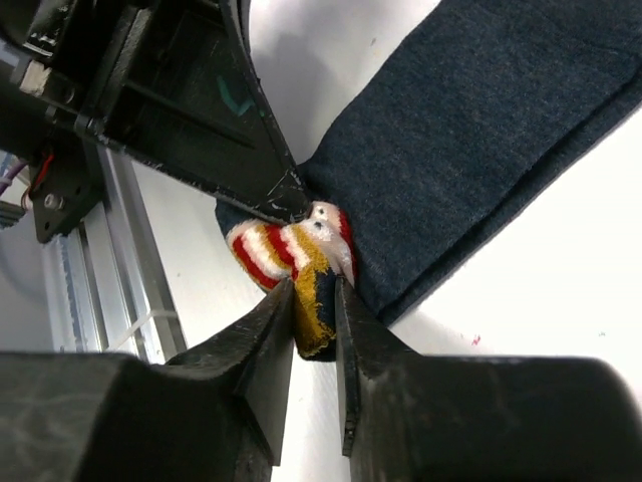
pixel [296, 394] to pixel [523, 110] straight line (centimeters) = 13.9
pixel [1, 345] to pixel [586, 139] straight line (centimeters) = 39.0
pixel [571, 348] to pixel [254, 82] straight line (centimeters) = 13.9
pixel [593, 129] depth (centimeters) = 12.9
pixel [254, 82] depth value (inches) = 5.7
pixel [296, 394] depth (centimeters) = 16.3
